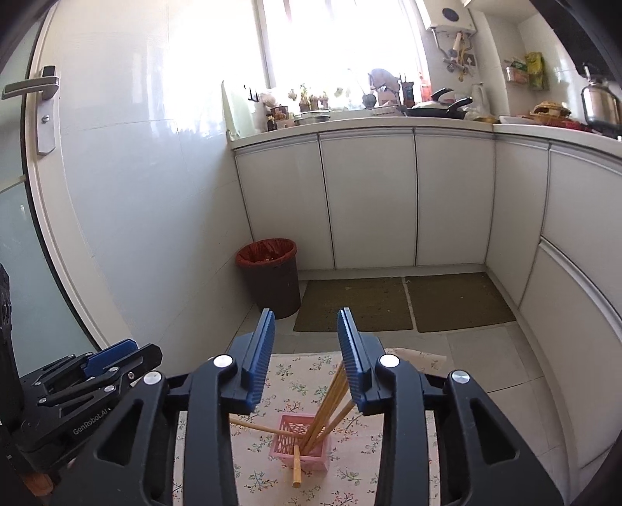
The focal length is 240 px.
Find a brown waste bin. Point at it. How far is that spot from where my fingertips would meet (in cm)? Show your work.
Where the fingertips would meet: pixel (308, 323), depth ≈ 12.9 cm
Brown waste bin: pixel (271, 262), depth ≈ 90.7 cm
Ahead = object depth - fingertip depth = 90.7 - 12.9 = 77.8 cm
Right of the fingertips ≈ -13.7 cm
Down from the fingertips ≈ -1.8 cm
Distance = √(ahead² + right² + down²) = √(77.8² + (-13.7)² + (-1.8)²) = 79.0 cm
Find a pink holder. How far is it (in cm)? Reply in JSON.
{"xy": [282, 448], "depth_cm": 26.5}
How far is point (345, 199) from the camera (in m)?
1.020
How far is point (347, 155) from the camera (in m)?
0.926
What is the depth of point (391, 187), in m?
0.949
